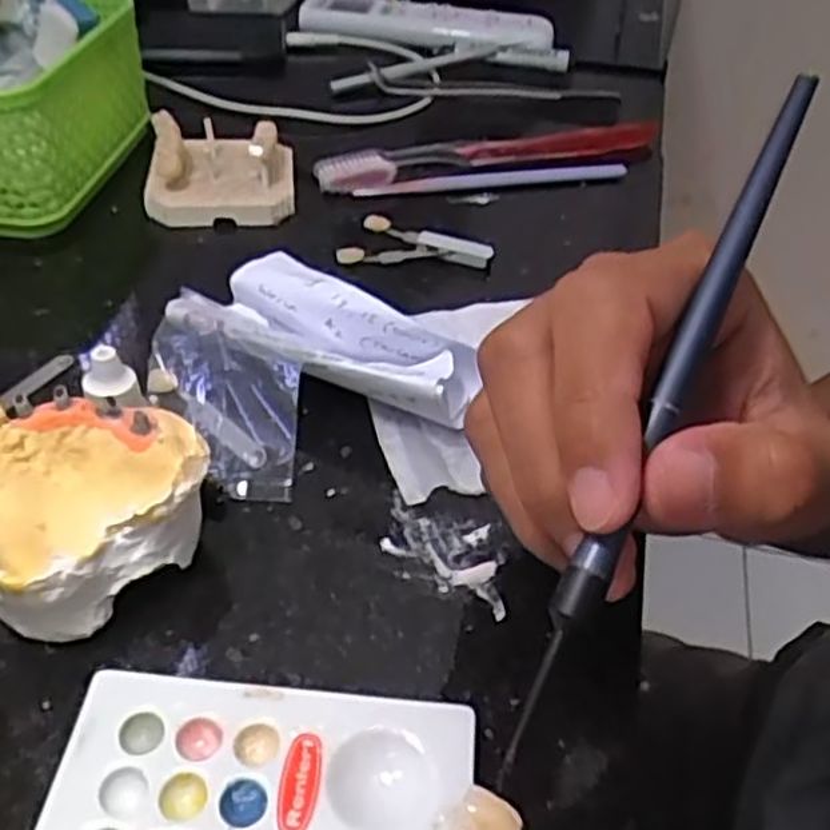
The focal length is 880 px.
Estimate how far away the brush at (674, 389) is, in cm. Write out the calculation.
Opposite edges: (815, 76), (498, 778)
Real size across the line of sight: about 15.4 cm
Apparent size = sqrt((815 - 498)^2 + (778 - 76)^2) = 770 px
Depth = focal length * real size / apparent size = 880 * 15.4 / 770 = 17.6 cm
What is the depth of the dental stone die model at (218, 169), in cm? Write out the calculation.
Opposite edges: (146, 176), (294, 176)
Real size across the line of sight: about 6.9 cm
Apparent size = 294 - 146 = 148 px
Depth = focal length * real size / apparent size = 880 * 6.9 / 148 = 41.0 cm
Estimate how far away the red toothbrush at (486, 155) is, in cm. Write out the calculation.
Opposite edges: (315, 179), (652, 145)
Real size across the line of sight: about 17.5 cm
Apparent size = sqrt((652 - 315)^2 + (179 - 145)^2) = 339 px
Depth = focal length * real size / apparent size = 880 * 17.5 / 339 = 45.4 cm
